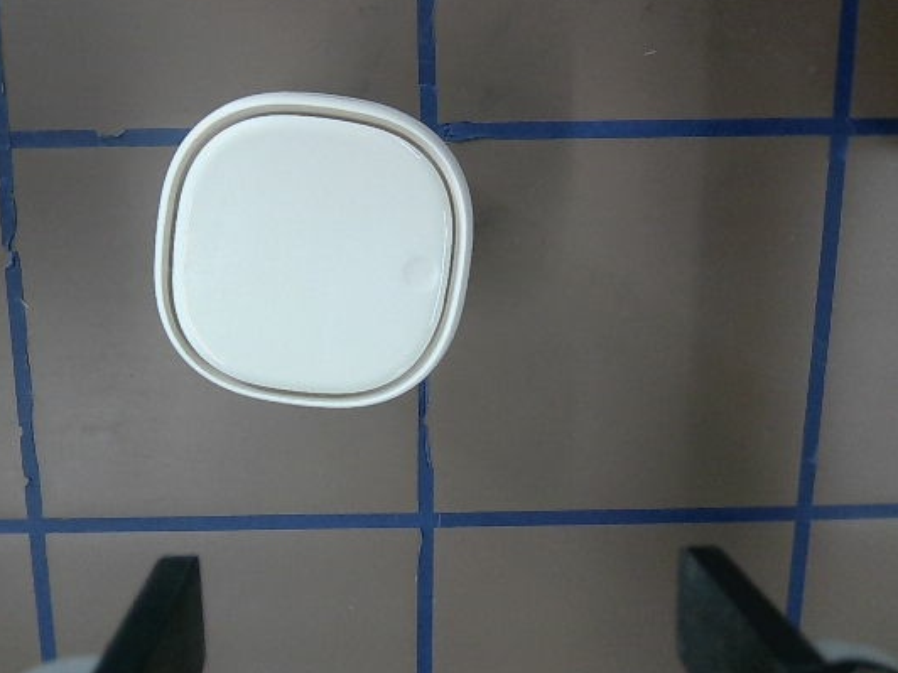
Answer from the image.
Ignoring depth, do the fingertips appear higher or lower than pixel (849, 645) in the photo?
The fingertips are higher in the photo.

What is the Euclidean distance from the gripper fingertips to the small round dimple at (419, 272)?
The gap is 17.2 cm.

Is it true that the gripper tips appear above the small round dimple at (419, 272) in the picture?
No.

